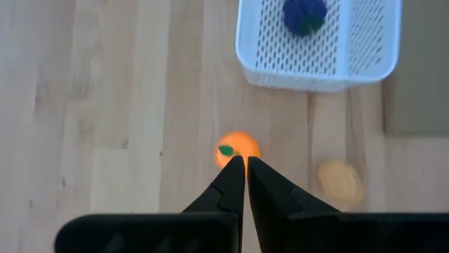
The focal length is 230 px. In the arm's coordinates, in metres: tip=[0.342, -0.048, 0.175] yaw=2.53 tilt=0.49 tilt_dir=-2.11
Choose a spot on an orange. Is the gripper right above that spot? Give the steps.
Orange: at (237, 144)
Where the gripper would land: (240, 164)
Gap right in the image ≈ -0.004 m
Gap up in the image ≈ 0.023 m
Image right, in the arm's axes = (cos(yaw), sin(yaw)) = (cos(2.53), sin(2.53)) = (-0.819, 0.574)
Image up, in the arm's axes = (-sin(yaw), cos(yaw)) = (-0.574, -0.819)
Move = gap right × image right + gap up × image up = -0.004 × (-0.819, 0.574) + 0.023 × (-0.574, -0.819) = (-0.010, -0.021) m
New position = tip + move = (0.342, -0.048) + (-0.010, -0.021) = (0.332, -0.069) m
Length of the move = √((-0.010)² + (-0.021)²) = 0.023 m
Lined up (within 0.02 m)? 0.023 ≥ 0.02, so no
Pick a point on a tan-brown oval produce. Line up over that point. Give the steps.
Tan-brown oval produce: at (339, 178)
Where the gripper would land: (240, 164)
Gap right in the image ≈ 0.111 m
Gap up in the image ≈ -0.016 m
Image right, in the arm's axes = (cos(yaw), sin(yaw)) = (cos(2.53), sin(2.53)) = (-0.819, 0.574)
Image up, in the arm's axes = (-sin(yaw), cos(yaw)) = (-0.574, -0.819)
Move = gap right × image right + gap up × image up = 0.111 × (-0.819, 0.574) + (-0.016) × (-0.574, -0.819) = (-0.082, 0.077) m
New position = tip + move = (0.342, -0.048) + (-0.082, 0.077) = (0.260, 0.029) m
Length of the move = √((-0.082)² + 0.077²) = 0.112 m
Lined up before the move (within 0.02 m)? 0.112 ≥ 0.02, so no
